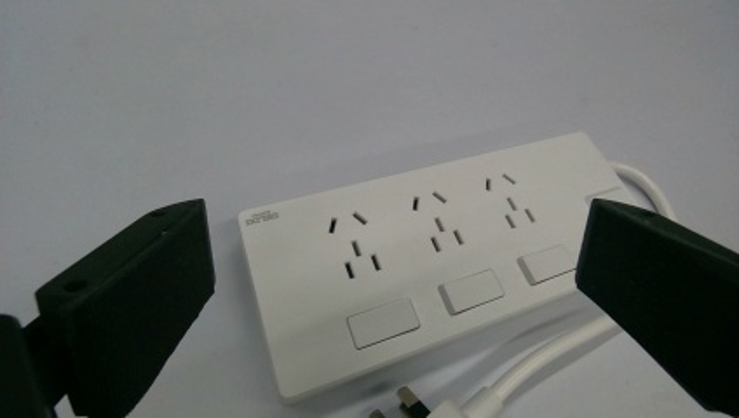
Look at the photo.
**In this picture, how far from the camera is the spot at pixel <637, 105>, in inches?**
Close to 11.5 in.

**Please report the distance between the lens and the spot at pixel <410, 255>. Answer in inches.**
It's roughly 7.0 in from the lens.

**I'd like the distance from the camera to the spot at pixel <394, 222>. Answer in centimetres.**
It's 18.5 cm away.

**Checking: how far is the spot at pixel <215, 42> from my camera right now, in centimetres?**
It's 25.9 cm away.

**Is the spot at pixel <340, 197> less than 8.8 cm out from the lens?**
no

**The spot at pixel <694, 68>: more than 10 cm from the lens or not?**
yes

